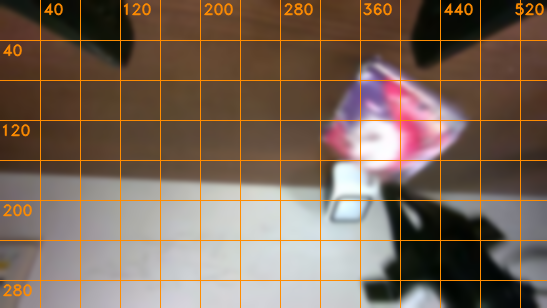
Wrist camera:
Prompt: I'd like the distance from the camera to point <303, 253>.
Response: I'd say 57.8 cm.

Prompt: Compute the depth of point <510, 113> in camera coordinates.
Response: That's 41.6 cm.

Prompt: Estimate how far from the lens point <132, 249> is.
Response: It's about 52.8 cm away.

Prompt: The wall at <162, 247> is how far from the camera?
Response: Roughly 54.0 cm.

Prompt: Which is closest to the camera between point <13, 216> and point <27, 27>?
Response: Point <27, 27> is in front.

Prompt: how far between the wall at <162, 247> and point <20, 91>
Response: Around 33.9 cm, point to point.

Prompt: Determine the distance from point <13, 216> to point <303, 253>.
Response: I'd say 56.7 cm.

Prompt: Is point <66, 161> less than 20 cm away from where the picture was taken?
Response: nope

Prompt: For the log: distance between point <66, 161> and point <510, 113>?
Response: About 76.5 cm apart.

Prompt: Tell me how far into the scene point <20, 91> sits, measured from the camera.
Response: Roughly 35.4 cm.

